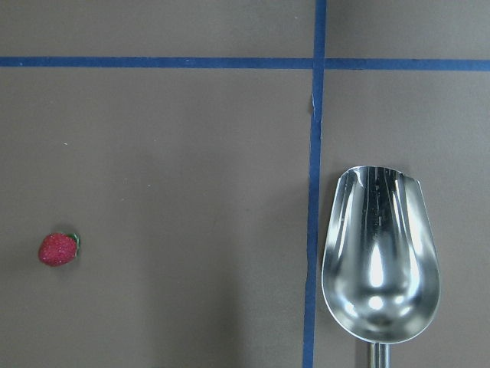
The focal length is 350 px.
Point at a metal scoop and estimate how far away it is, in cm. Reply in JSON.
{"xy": [380, 272], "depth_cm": 31.2}
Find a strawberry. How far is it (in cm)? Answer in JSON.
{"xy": [58, 249], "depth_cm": 32.7}
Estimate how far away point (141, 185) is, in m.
0.344
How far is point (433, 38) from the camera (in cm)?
32.5
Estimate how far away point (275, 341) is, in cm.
34.4
